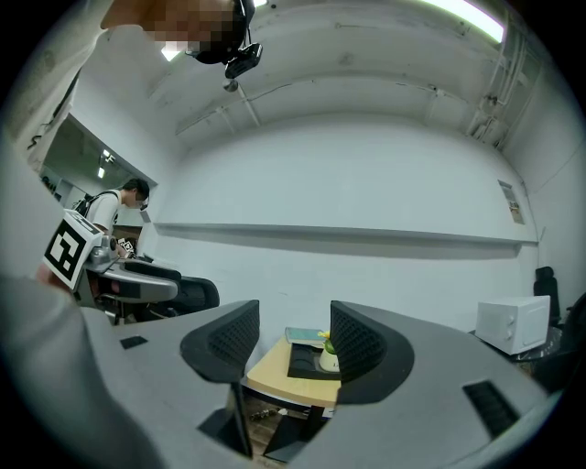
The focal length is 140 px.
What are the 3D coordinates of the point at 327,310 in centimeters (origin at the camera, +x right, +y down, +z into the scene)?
(23.6, 54.6, 87.2)

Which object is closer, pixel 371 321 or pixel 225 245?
pixel 371 321

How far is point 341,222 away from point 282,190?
55.0 cm

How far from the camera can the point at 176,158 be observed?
1.909 metres

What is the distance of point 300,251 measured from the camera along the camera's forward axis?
3.469 ft

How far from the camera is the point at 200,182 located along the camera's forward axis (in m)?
1.537

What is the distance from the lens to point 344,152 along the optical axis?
3.627 ft

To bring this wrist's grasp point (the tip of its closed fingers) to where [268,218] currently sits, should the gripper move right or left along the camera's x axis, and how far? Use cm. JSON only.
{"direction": "left", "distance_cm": 18.3}

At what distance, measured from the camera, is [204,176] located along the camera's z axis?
1.561 m

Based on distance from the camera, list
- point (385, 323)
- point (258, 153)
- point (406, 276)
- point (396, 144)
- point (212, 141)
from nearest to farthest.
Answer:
point (385, 323) < point (406, 276) < point (396, 144) < point (258, 153) < point (212, 141)

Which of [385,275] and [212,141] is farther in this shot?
[212,141]

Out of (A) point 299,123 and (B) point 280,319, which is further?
(A) point 299,123

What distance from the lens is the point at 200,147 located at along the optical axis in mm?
1973

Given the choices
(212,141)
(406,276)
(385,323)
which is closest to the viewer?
(385,323)

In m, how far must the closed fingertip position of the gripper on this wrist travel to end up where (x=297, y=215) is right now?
0.913

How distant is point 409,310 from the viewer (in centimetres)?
71.2

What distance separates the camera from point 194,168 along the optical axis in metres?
1.751

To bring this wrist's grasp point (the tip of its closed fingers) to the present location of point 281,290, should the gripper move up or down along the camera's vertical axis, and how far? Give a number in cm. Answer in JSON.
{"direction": "down", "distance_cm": 39.6}

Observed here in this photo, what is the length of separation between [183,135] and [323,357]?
3.392 m

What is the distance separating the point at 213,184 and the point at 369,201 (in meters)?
1.579

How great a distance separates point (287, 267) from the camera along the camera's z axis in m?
1.045

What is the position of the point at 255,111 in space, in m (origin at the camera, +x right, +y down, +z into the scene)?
(-0.522, -1.638, 1.504)

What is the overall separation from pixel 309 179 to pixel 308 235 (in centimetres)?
45.7

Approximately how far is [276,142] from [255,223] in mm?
995

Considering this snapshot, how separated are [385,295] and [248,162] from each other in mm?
1735

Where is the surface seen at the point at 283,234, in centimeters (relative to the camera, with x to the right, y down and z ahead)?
(-8.2, 2.2, 114.2)

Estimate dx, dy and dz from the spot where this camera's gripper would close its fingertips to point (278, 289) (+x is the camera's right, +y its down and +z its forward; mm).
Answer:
(-103, 391, 896)
